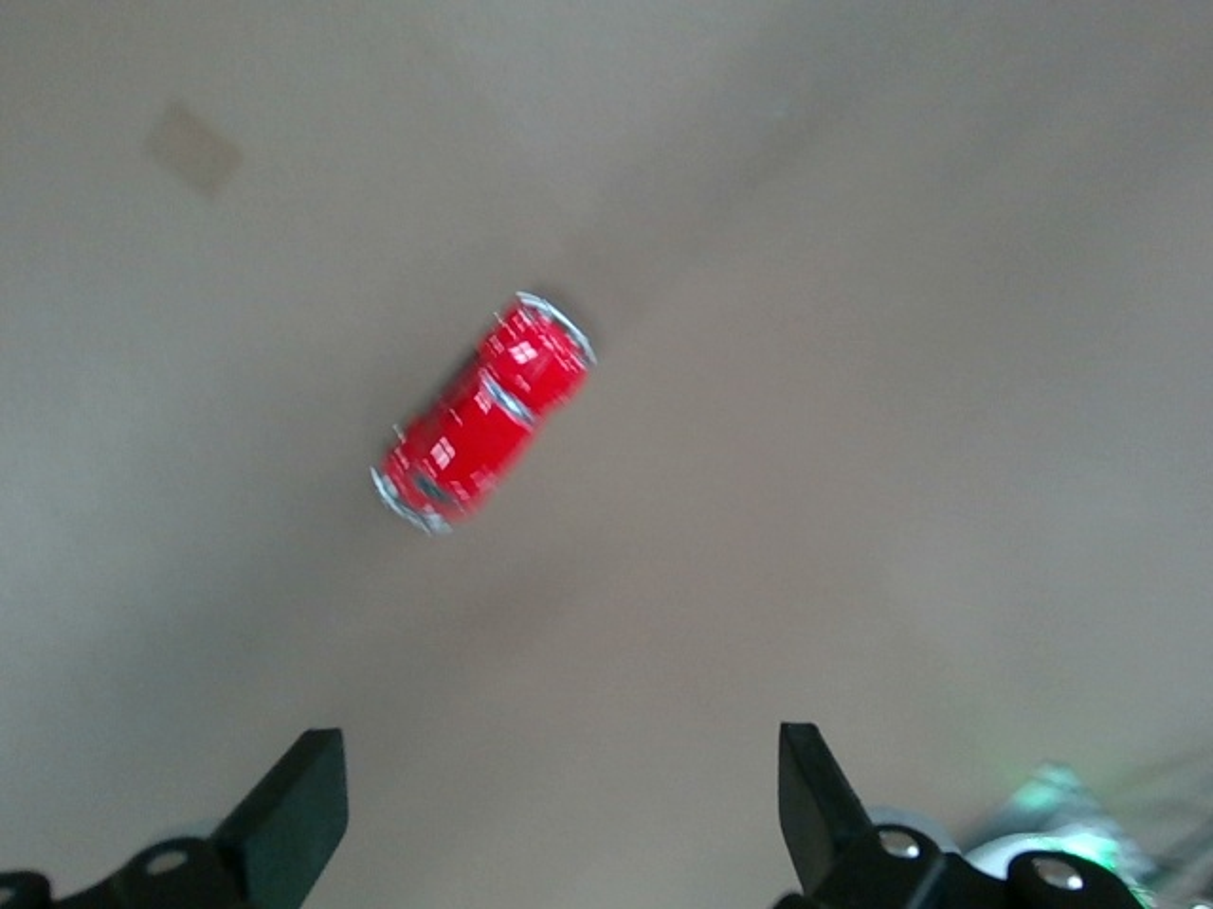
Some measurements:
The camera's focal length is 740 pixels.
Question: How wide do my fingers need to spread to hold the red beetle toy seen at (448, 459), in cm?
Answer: ~4.5 cm

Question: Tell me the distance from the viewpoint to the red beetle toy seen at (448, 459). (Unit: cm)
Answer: ~32.3 cm

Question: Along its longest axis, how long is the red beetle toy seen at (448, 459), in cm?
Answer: ~12.0 cm

